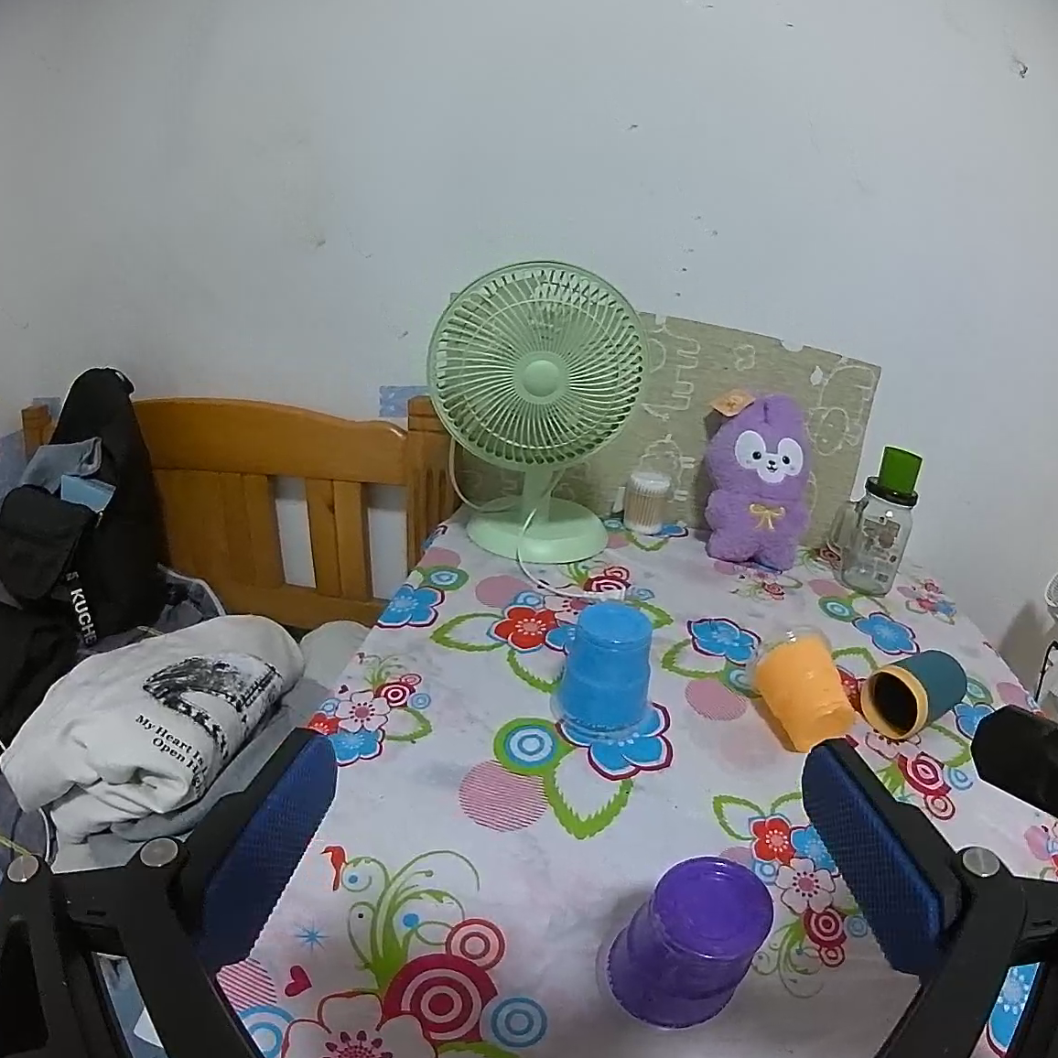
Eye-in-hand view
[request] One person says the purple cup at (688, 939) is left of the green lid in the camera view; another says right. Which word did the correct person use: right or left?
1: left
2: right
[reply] 1: left
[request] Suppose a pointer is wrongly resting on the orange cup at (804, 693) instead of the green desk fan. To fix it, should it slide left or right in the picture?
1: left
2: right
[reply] 1: left
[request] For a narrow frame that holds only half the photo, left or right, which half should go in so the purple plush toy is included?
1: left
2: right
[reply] 2: right
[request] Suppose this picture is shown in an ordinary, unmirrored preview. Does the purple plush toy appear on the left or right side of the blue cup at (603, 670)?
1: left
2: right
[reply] 2: right
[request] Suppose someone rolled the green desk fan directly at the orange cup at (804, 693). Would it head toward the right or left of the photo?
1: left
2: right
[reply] 2: right
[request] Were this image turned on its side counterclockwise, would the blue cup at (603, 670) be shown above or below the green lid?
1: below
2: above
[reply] 1: below
